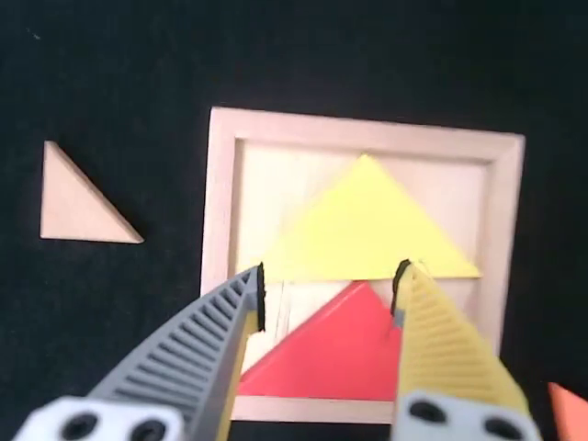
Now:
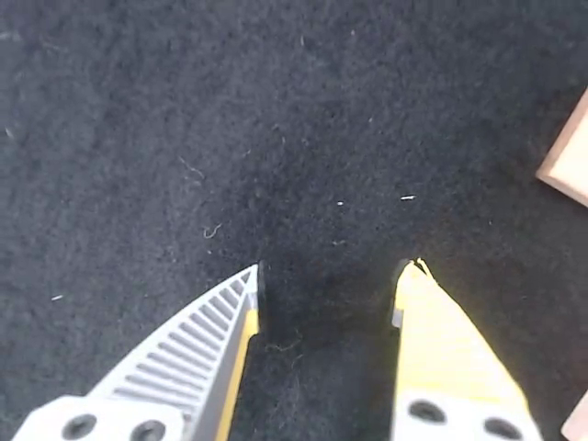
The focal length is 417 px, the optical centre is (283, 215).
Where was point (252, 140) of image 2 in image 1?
out of view
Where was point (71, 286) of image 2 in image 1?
out of view
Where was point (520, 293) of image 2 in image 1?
[105, 329]
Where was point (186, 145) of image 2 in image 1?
out of view
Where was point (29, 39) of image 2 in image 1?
out of view
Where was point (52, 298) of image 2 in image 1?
out of view
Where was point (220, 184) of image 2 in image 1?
out of view
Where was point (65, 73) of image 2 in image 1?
out of view
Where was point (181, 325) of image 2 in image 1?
on the gripper
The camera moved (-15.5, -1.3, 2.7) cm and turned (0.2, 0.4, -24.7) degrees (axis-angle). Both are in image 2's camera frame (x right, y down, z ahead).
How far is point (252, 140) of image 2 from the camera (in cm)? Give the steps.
Same point in image 1: out of view, so can't triangulate
Depth by eye ≈ 12.2 cm
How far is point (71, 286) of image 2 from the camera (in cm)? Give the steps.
Same point in image 1: out of view, so can't triangulate
Depth by eye ≈ 12.8 cm
